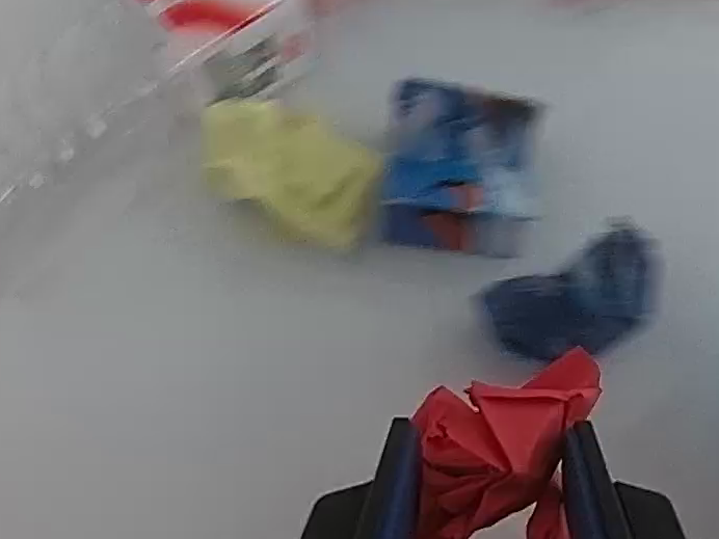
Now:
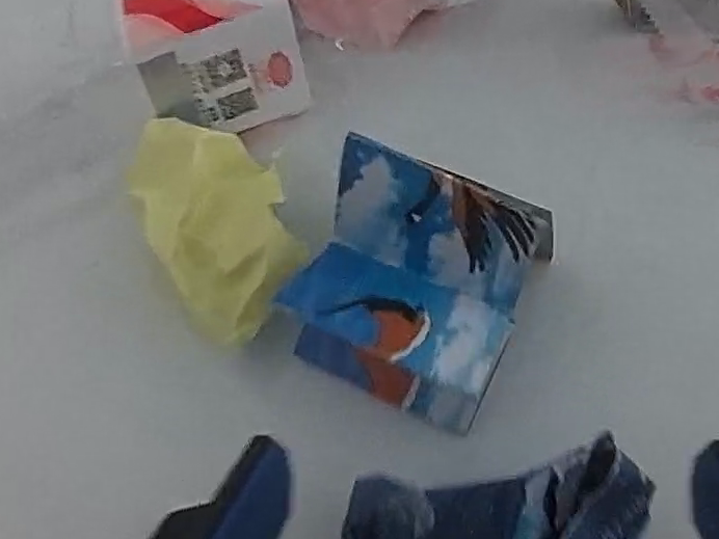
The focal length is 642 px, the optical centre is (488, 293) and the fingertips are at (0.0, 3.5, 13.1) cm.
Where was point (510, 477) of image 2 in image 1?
[552, 272]
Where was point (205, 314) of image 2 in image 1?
[316, 229]
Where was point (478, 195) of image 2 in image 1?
[497, 98]
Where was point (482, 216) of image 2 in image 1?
[502, 111]
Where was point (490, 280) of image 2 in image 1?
[503, 152]
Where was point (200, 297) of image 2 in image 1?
[307, 220]
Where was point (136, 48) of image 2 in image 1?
[194, 53]
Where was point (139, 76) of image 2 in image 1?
[200, 74]
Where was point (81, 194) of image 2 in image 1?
[131, 192]
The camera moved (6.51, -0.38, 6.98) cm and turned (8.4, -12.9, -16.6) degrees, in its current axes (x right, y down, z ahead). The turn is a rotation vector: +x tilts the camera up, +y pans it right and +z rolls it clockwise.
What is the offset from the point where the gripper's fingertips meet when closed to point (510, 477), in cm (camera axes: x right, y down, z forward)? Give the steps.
Same point in image 1: (552, 272)
Lens distortion: small
With the camera's turn undone = (552, 272) rotated by (-8.4, 12.9, 16.6) degrees = (693, 409)
Disparity in x = 693 - 510 = 183 px
Pixels from centre = 693 - 488 = 205 px
Depth = (focal length · move right - pixels from centre · move ahead) / disparity = (642 · 6.51 - 205 · 6.98) / 183 = (4179.42 - 1430.9) / 183 = 2748.52 / 183 = 15.0 cm
Right of the camera = (x - centre x) · depth / focal length = (510 - 488) · 15.0 / 642 = 0.5 cm
Down from the camera = (y - centre y) · depth / focal length = (477 - 293) · 15.0 / 642 = 4.3 cm
From the fingertips = (right, down, depth) - fingertips = (0.5, 4.3, 15.0) - (0.0, 3.5, 13.1) = (0.5, 0.8, 1.9) cm
Would the fingertips close on that exact spot? no
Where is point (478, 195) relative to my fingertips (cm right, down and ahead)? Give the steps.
Same point in image 1: (497, 98)
Lens distortion: small
With the camera's turn undone = (497, 98) rotated by (-8.4, 12.9, 16.6) degrees = (683, 223)
Disparity in x = 683 - 478 = 205 px
Pixels from centre = 683 - 488 = 195 px
Depth = (focal length · move right - pixels from centre · move ahead) / disparity = (642 · 6.51 - 195 · 6.98) / 205 = (4179.42 - 1361.1) / 205 = 2818.32 / 205 = 13.7 cm
Right of the camera = (x - centre x) · depth / focal length = (478 - 488) · 13.7 / 642 = -0.2 cm
Down from the camera = (y - centre y) · depth / focal length = (195 - 293) · 13.7 / 642 = -2.1 cm
From the fingertips = (right, down, depth) - fingertips = (-0.2, -2.1, 13.7) - (0.0, 3.5, 13.1) = (-0.2, -5.6, 0.6) cm
Would the fingertips close on that exact spot? no
